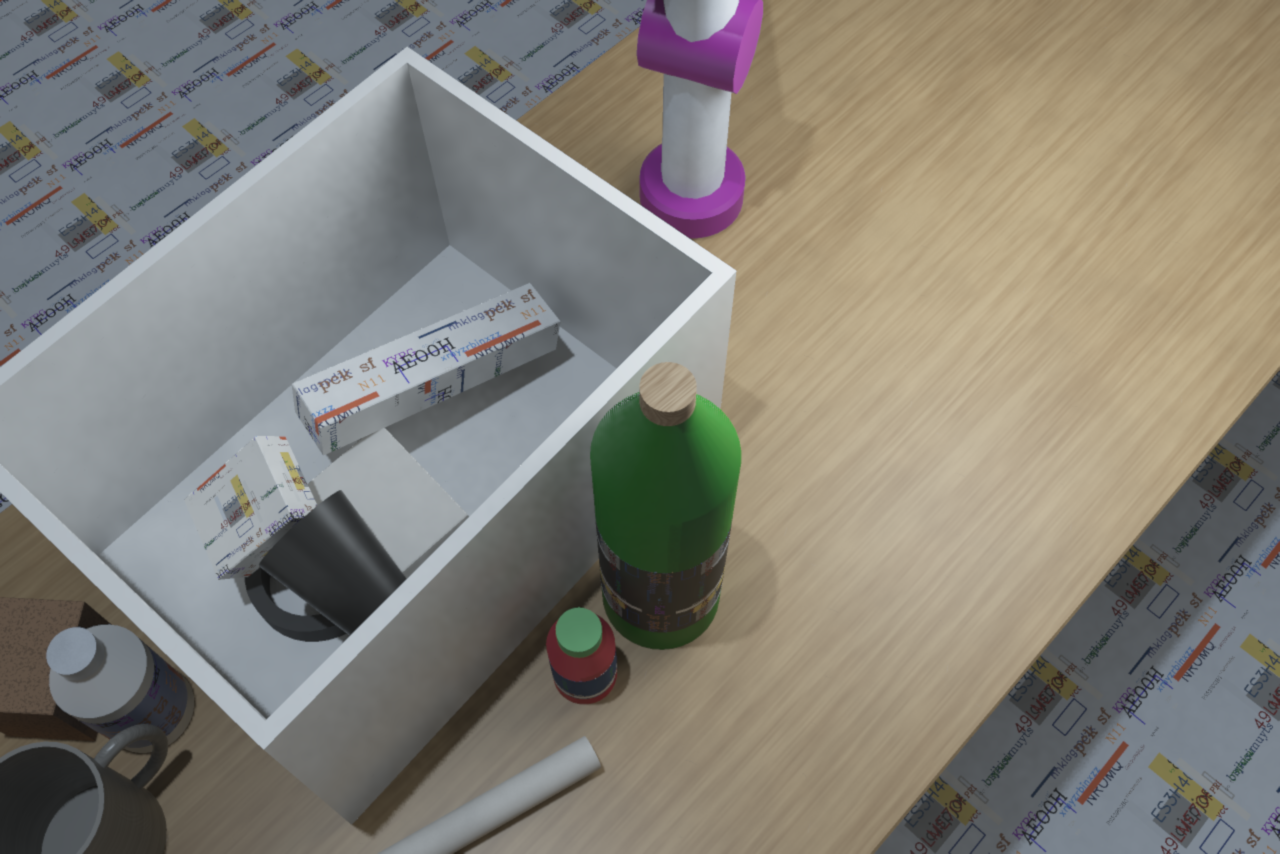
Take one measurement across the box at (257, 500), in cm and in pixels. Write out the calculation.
Real span ≈ 8.9 cm
Endpoints: (205, 547), (298, 465)
Apparent span = √((298 - 205)² + (547 - 465)²) = 124 px
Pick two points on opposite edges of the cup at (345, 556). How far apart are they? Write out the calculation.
Real span ≈ 6.1 cm
Endpoints: (303, 599), (371, 531)
Apparent span = √((371 - 303)² + (599 - 531)²) = 96 px
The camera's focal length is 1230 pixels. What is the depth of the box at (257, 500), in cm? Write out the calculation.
Distance = focal length · real span / apparent span = 1230 · 8.9 / 124 = 88.3 cm
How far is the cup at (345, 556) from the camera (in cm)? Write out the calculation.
Distance = focal length · real span / apparent span = 1230 · 6.1 / 96 = 78.2 cm
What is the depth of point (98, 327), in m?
0.787
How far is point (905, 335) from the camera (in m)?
1.024
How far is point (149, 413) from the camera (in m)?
0.879
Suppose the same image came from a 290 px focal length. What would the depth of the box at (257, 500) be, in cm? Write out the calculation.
Distance = focal length · real span / apparent span = 290 · 8.9 / 124 = 20.8 cm
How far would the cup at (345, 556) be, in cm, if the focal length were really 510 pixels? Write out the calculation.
Distance = focal length · real span / apparent span = 510 · 6.1 / 96 = 32.4 cm
